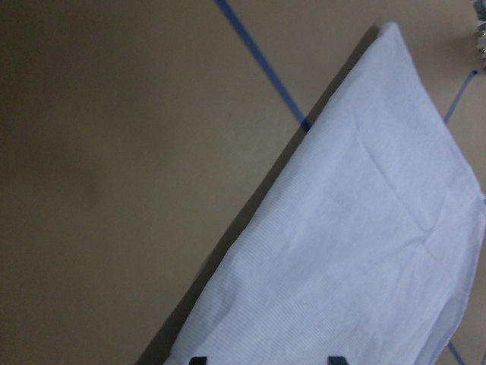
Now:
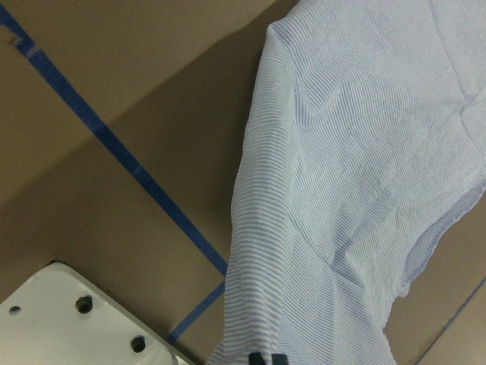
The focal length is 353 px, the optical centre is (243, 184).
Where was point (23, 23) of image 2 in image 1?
out of view
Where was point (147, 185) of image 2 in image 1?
out of view
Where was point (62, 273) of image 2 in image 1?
out of view
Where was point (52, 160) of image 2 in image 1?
out of view
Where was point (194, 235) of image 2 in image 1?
out of view
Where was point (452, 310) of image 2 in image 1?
out of view
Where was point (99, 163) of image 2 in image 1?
out of view
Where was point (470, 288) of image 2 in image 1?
out of view
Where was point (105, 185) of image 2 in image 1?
out of view
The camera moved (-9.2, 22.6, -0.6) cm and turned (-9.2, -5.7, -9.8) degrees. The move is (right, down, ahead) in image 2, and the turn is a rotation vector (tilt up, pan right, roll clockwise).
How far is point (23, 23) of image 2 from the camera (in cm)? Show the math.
Same point in image 1: out of view, so can't triangulate
Estimated depth ≈ 20.7 cm
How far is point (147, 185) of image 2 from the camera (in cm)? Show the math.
Same point in image 1: out of view, so can't triangulate
Estimated depth ≈ 26.8 cm
